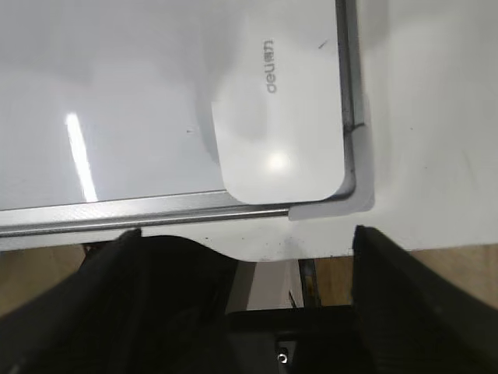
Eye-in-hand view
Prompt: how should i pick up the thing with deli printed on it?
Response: grip it gently by its two long sides and lift it straight up so it doesn't drag on the frame.

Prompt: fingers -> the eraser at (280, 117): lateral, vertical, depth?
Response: right 1.7 centimeters / up 2.3 centimeters / forward 7.3 centimeters

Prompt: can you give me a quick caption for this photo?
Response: a rounded white item sits at the corner of a metal-framed board, seen from above a dark gripper.

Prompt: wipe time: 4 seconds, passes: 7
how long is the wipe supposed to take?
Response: the wipe should take 4 seconds.

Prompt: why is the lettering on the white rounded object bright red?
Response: it isn't red, the lettering on it is grey.

